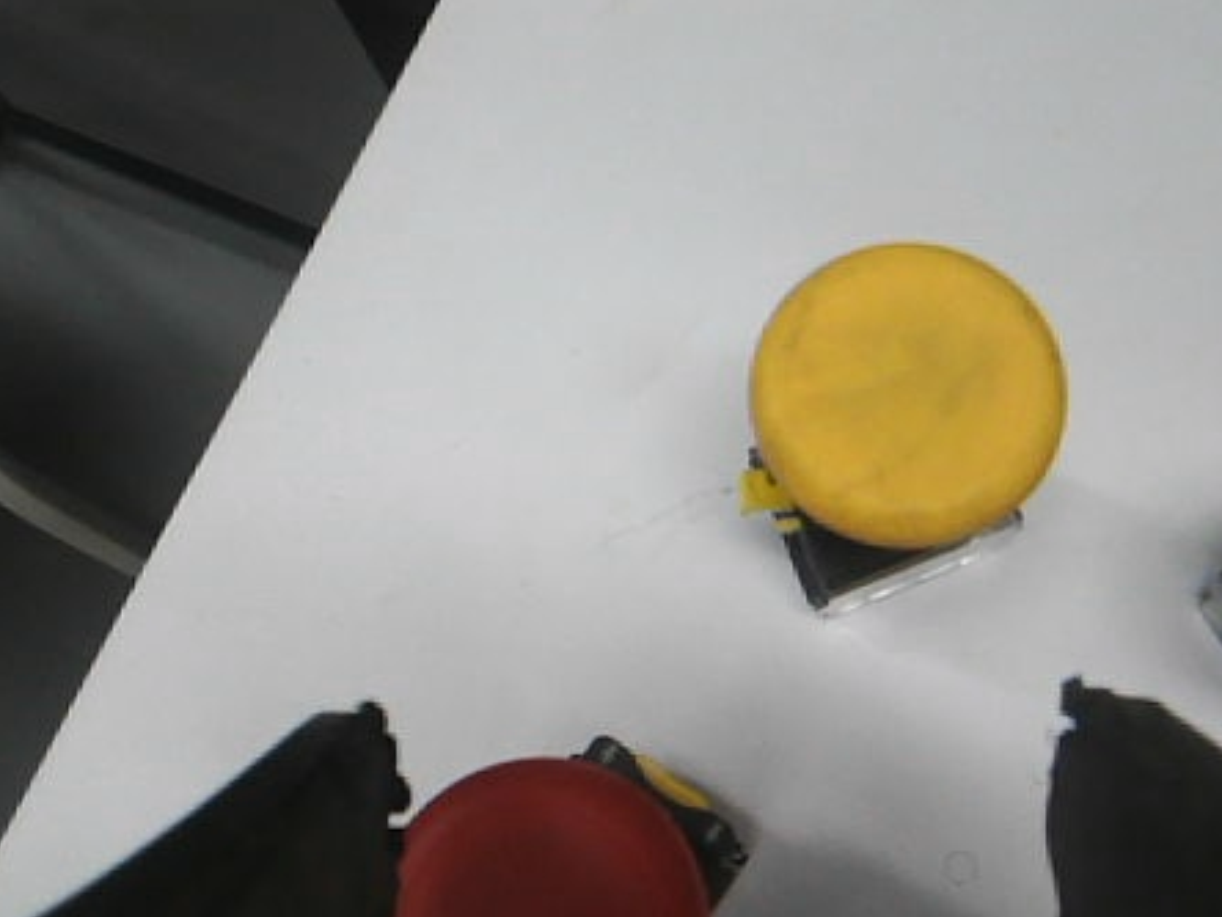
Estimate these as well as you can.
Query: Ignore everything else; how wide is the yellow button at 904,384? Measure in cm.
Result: 4.0 cm
